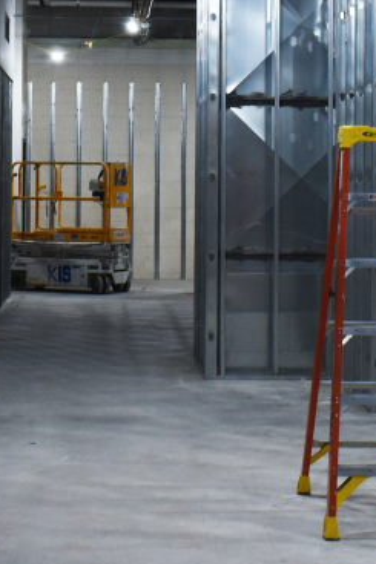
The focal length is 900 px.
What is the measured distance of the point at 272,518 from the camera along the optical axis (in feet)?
15.9

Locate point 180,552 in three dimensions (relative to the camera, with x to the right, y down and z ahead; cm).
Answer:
(-3, 128, 438)

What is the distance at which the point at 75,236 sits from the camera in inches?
683

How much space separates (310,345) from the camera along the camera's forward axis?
8.75 metres

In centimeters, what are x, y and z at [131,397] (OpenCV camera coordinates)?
(-49, 100, 788)

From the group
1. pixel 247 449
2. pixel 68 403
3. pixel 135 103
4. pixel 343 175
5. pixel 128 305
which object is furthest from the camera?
pixel 135 103

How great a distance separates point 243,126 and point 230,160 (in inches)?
13.6

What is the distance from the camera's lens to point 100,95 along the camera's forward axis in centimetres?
2001

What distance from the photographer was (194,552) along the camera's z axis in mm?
4382

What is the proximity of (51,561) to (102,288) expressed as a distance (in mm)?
12671

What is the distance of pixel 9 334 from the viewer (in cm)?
1145

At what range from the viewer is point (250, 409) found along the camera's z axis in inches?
292

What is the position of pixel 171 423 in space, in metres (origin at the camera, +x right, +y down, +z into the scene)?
(-0.13, 1.08, 6.95)

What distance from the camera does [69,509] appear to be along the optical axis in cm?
501

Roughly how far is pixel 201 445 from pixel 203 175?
11.1 feet

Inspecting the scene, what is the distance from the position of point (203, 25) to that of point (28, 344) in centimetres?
431

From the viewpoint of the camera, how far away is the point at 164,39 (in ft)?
65.9

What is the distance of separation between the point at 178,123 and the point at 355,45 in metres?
12.6

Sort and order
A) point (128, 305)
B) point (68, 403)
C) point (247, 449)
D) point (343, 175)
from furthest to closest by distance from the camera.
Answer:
point (128, 305) > point (68, 403) > point (247, 449) > point (343, 175)

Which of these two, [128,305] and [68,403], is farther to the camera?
[128,305]

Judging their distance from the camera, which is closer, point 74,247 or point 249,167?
point 249,167

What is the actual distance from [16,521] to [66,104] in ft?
52.9

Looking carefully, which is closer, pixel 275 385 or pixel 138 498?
pixel 138 498
